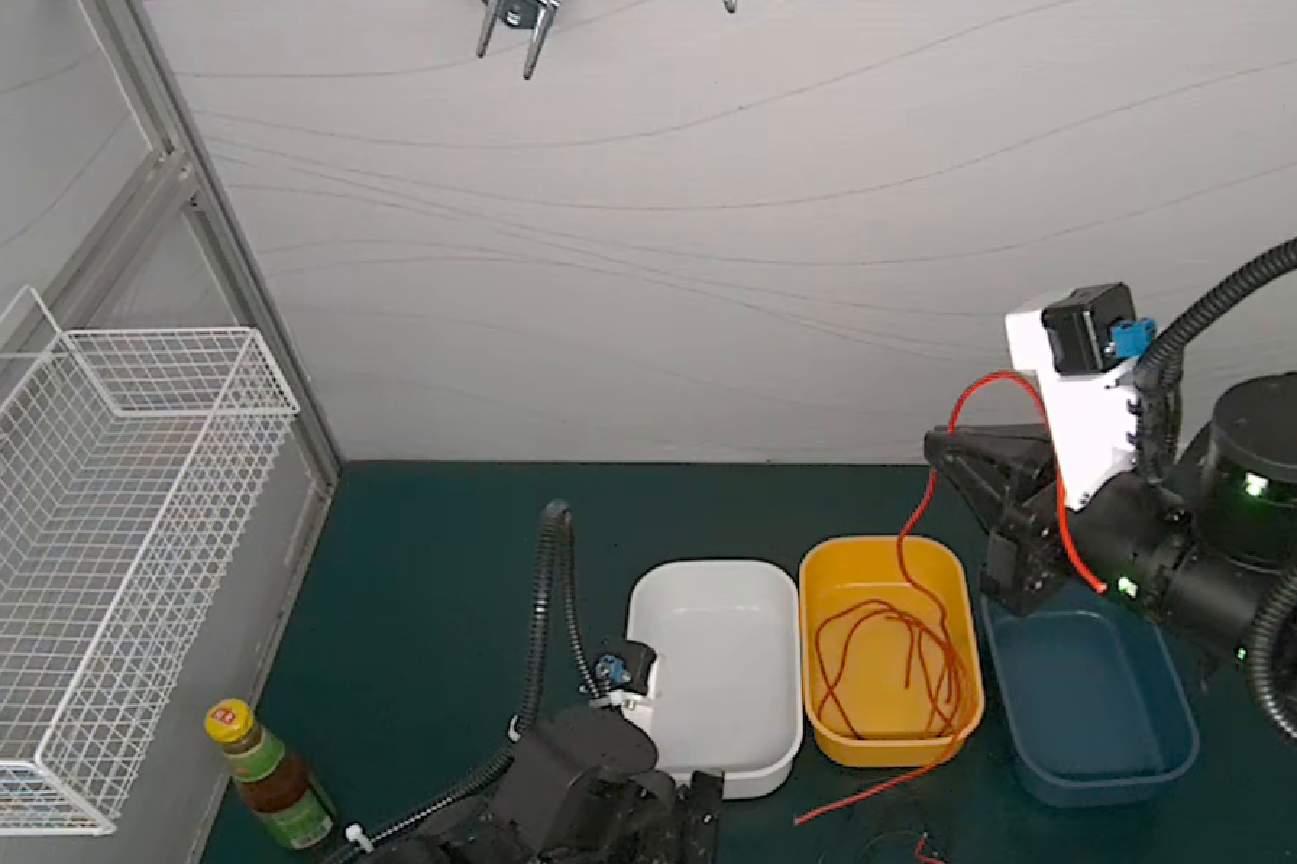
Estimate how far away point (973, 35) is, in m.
0.882
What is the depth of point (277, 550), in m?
1.171
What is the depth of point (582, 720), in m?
0.549
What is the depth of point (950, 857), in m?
0.929
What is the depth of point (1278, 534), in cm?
37.7
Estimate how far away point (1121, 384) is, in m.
0.444
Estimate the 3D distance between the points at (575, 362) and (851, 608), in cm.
40.5
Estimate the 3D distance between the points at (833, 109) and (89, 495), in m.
0.667
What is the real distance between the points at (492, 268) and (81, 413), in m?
0.395
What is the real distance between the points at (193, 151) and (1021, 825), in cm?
95.7
